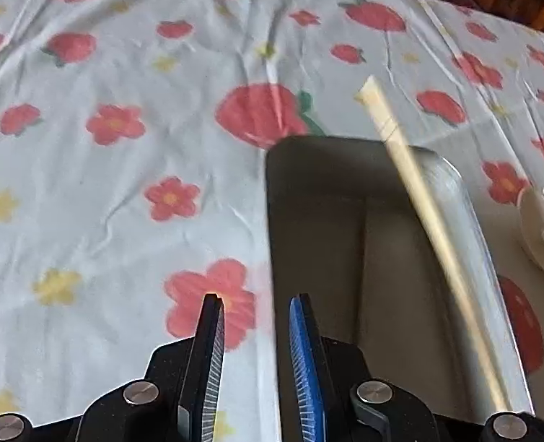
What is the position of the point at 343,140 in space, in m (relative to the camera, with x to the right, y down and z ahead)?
(0.041, -0.046, 0.253)

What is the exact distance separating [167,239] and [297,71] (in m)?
0.205

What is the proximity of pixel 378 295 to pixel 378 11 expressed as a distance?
0.383m

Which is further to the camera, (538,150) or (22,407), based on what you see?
(538,150)

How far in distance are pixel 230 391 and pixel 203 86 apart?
238 mm

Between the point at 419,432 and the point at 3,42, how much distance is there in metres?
0.445

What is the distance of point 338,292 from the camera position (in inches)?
9.98

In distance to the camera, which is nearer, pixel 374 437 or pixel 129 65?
pixel 374 437

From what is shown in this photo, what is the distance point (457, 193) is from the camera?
25.0cm

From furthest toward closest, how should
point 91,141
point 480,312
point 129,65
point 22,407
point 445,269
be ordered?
point 129,65, point 91,141, point 445,269, point 480,312, point 22,407

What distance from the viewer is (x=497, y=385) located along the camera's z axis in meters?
0.196

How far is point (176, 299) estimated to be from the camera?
0.770ft

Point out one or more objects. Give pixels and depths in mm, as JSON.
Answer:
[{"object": "metal tray", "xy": [309, 210], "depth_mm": 283}]

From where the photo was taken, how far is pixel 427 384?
0.228 meters

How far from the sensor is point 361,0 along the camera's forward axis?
19.59 inches

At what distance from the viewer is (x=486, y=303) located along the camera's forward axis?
215 mm

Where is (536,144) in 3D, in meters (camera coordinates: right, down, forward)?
(0.267, -0.074, 0.385)

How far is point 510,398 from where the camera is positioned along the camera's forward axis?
0.183 metres
